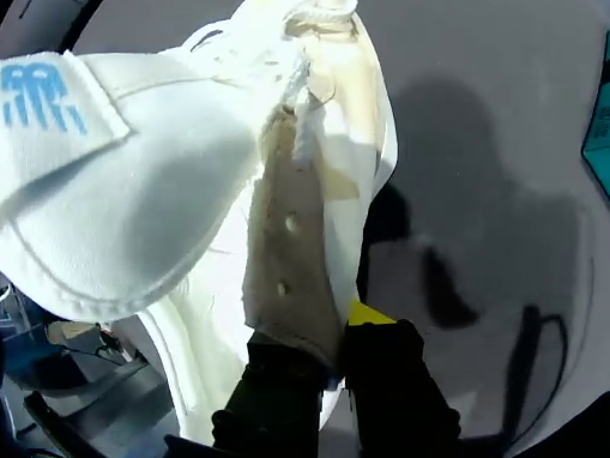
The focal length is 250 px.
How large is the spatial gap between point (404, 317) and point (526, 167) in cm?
18.5

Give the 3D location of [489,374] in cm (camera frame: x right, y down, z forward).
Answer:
(20.2, 17.5, 19.7)

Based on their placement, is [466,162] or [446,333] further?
[446,333]

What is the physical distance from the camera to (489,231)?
0.600 feet

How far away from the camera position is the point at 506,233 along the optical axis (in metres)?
0.18

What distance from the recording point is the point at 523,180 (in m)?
0.17

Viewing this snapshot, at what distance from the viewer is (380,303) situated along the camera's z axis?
21.9 cm

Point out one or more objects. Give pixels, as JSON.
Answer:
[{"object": "shoe", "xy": [174, 169]}]

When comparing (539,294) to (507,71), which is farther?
(539,294)

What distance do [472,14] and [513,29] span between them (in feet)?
0.17

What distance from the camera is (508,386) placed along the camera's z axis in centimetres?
19.1

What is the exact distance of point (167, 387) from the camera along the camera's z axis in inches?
20.78

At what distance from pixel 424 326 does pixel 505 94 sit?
0.24m

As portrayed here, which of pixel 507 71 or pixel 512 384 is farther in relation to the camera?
pixel 512 384

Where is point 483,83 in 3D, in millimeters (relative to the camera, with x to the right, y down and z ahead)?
(163, -133, 162)

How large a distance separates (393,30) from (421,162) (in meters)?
0.14

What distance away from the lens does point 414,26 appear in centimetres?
17.0

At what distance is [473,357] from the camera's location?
0.659 feet
